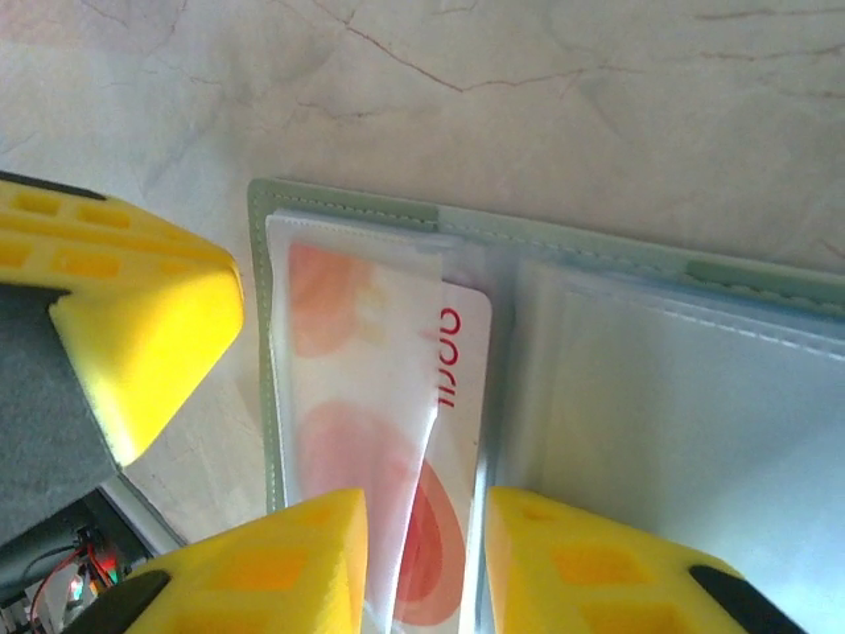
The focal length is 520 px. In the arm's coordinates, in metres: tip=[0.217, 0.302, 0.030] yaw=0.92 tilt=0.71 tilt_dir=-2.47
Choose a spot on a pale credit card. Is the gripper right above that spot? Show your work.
Pale credit card: at (456, 370)
Going straight down, the gripper lands at: (464, 483)
Offset right in the picture ≈ -0.003 m
Offset up in the picture ≈ 0.023 m
Picture right, in the arm's axes = (cos(yaw), sin(yaw)) = (cos(0.92), sin(0.92)) = (0.606, 0.796)
Picture up, in the arm's axes = (-sin(yaw), cos(yaw)) = (-0.796, 0.606)
Move = offset right × picture right + offset up × picture up = -0.003 × (0.606, 0.796) + 0.023 × (-0.796, 0.606) = (-0.020, 0.012) m
Goal = tip + move = (0.217, 0.302) + (-0.020, 0.012) = (0.197, 0.314) m
Length of the move = √((-0.020)² + 0.012²) = 0.023 m
Lined up (within 0.02 m)? 0.023 ≥ 0.02, so no
